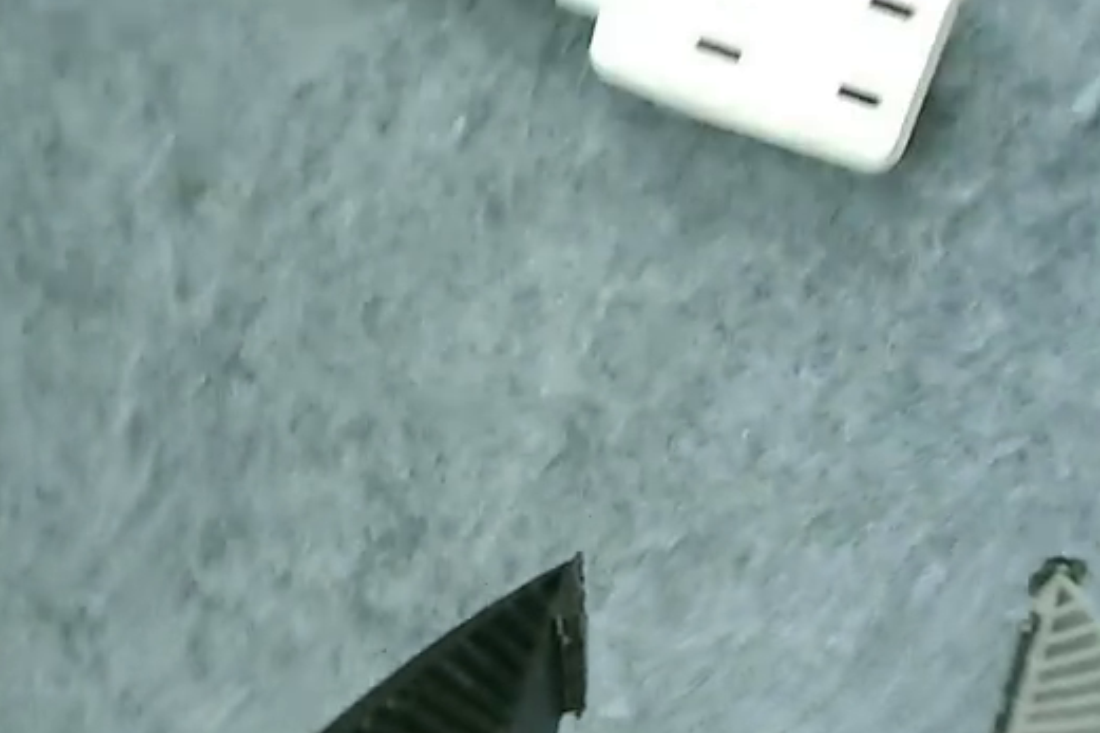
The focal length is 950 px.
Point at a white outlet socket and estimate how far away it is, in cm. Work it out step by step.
Location: (761, 39)
Opposite edges: (590, 59), (940, 59)
Size in pixels = 940 − 590 = 350 px
True size ≈ 5.0 cm
Distance = focal length × true size ÷ size in pixels = 950 × 5.0 ÷ 350 = 13.6 cm
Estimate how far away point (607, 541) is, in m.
0.188
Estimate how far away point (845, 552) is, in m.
0.185
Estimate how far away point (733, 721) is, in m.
0.201
